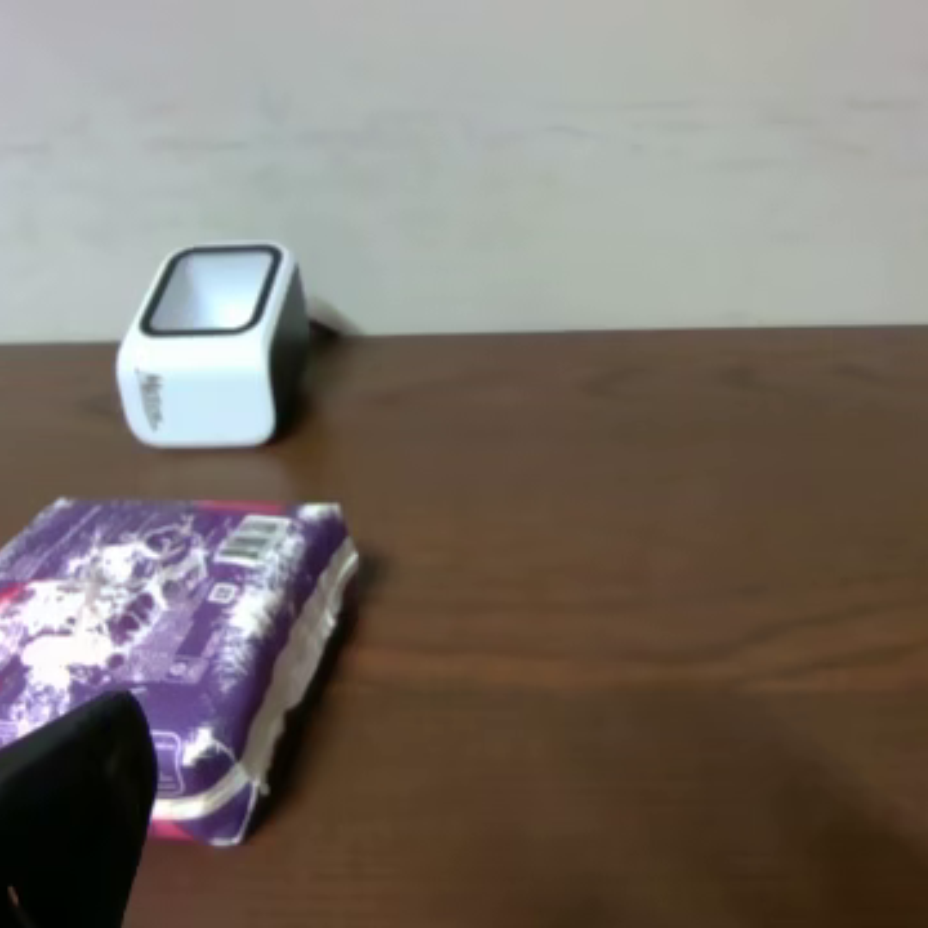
Operator: If the scanner is ranked as more distant from the camera than the pack, is that ranking correct or wrong?
Robot: correct
Operator: To get the scanner out of the picture by the shortest sideways route, do I slide it left or right?
Robot: left
Operator: After turning the picture upside down, would the scanner end up nearer the top edge than the pack?
Robot: no
Operator: Hand placement for shoving the scanner toward the gripper: left or right side of it, from the camera's view?
Robot: left
